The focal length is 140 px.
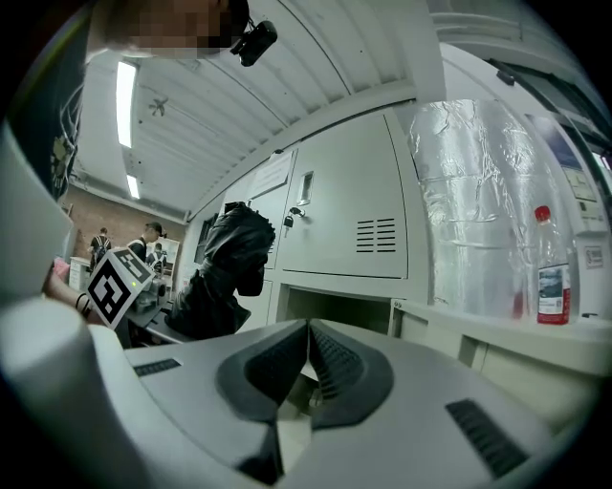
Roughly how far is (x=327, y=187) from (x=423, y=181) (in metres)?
0.23

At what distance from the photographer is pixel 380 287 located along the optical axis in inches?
8.29

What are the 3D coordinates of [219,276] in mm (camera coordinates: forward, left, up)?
(156, 105, -37)

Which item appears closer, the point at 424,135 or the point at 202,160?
the point at 424,135

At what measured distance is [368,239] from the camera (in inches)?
9.59

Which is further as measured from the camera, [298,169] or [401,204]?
[298,169]

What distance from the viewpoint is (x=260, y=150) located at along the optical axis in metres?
1.62

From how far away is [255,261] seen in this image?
0.601ft

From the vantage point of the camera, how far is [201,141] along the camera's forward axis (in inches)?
57.24

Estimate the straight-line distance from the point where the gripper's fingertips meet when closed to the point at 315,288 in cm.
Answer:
18.0

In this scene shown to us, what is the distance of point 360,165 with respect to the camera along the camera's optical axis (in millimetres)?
287

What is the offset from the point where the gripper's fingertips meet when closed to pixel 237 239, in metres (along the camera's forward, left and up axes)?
(0.058, 0.077, 0.061)

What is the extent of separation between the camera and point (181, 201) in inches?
118.85

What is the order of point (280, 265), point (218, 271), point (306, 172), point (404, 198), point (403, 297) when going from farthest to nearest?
point (306, 172)
point (280, 265)
point (404, 198)
point (403, 297)
point (218, 271)

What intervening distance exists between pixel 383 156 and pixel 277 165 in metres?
0.38

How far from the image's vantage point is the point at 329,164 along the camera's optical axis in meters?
0.34

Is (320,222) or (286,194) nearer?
(320,222)

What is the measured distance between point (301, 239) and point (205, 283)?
0.23 m

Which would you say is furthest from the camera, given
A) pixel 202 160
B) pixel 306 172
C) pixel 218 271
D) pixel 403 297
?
pixel 202 160

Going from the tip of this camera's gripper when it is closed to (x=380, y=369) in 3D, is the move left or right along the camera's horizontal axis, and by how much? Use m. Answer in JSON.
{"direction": "right", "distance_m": 0.037}

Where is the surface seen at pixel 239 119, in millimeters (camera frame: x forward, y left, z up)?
(1231, 763, 1429)

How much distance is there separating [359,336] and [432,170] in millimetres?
401

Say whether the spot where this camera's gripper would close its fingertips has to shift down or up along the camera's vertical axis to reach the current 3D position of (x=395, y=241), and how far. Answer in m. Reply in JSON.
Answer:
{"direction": "up", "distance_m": 0.061}

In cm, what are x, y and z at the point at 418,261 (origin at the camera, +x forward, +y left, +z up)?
(18.6, -16.8, -2.3)

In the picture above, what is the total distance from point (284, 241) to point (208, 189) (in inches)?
127.32

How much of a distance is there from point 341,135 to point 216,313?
0.49 metres

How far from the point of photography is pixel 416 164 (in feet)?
0.92
